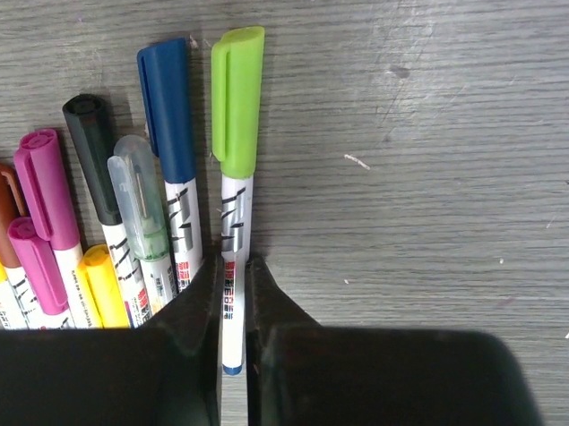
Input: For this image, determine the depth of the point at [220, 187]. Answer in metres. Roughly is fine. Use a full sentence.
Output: Relative to the camera, the point at [220, 187] sits at a depth of 0.13 m.
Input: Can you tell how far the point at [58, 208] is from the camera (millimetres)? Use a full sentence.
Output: The point at [58, 208] has a depth from the camera of 122 mm.
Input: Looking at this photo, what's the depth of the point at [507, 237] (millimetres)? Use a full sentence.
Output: Seen from the camera, the point at [507, 237] lies at a depth of 146 mm.
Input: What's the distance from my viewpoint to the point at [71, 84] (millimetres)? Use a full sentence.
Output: The point at [71, 84] lies at roughly 111 mm from the camera.
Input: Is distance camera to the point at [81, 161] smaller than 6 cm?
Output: no
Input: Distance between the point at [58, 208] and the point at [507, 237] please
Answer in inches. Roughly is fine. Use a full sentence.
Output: The 3D distance between the point at [58, 208] and the point at [507, 237] comes to 6 in.
